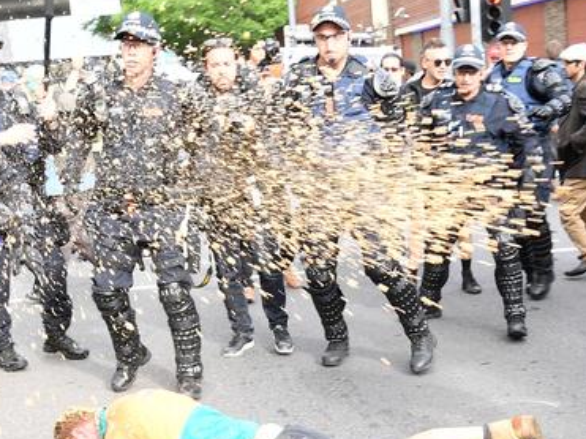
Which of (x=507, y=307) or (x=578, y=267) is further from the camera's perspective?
(x=578, y=267)

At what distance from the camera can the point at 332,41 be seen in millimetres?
6007

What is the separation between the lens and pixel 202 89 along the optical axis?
5836 mm

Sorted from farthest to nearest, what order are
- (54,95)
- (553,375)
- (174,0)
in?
(174,0)
(54,95)
(553,375)

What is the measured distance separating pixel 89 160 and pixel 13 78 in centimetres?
239

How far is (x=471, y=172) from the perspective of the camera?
617cm

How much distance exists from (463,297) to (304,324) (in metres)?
1.33

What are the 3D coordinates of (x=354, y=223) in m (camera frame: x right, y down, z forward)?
(0.38, 0.03, 5.61)

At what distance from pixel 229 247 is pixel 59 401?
1.67 metres

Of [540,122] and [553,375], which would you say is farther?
[540,122]

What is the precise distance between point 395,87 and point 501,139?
88 cm

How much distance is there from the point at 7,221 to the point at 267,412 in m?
2.06

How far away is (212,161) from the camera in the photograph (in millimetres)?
5992

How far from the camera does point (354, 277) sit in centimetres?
820

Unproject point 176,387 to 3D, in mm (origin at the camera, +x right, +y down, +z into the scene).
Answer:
(-711, 1023, 5515)

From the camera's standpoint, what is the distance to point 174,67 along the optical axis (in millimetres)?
5993

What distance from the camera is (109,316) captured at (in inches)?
214

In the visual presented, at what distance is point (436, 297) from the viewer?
6541 millimetres

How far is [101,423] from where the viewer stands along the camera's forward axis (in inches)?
141

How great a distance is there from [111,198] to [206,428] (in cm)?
212

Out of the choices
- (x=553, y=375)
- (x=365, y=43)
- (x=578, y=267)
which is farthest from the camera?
(x=365, y=43)

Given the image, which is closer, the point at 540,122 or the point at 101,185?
the point at 101,185

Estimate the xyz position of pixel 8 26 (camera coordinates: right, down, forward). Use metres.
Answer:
(-9.67, -6.57, 31.62)
